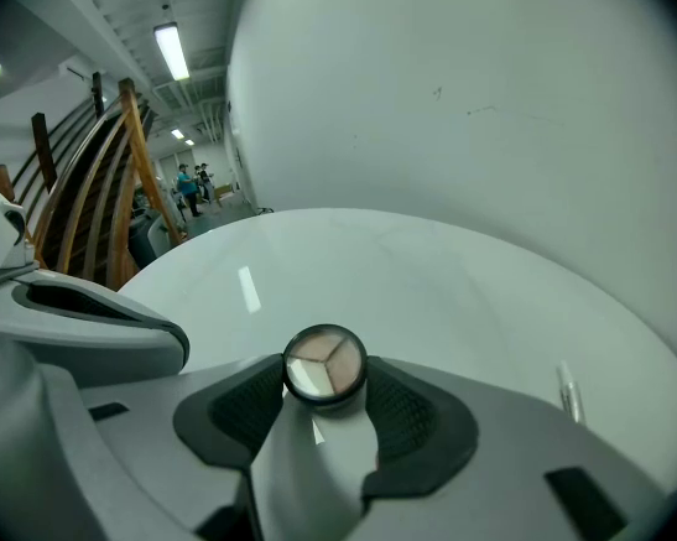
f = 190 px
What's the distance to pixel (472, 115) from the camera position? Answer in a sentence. Measured from the camera, pixel (472, 115) is 20.2 cm away.
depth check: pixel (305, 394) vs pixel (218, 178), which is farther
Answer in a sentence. Out of pixel (305, 394) and pixel (218, 178), the one further from the camera is pixel (218, 178).
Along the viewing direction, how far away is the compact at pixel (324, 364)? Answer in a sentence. Relative to the camera, the compact at pixel (324, 364) sits at a depth of 9.7 cm.
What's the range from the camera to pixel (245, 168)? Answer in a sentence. In camera coordinates, pixel (245, 168) has a depth of 239.5 cm.
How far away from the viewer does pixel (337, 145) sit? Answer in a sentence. Pixel (337, 145) has a depth from the camera of 50.9 cm.
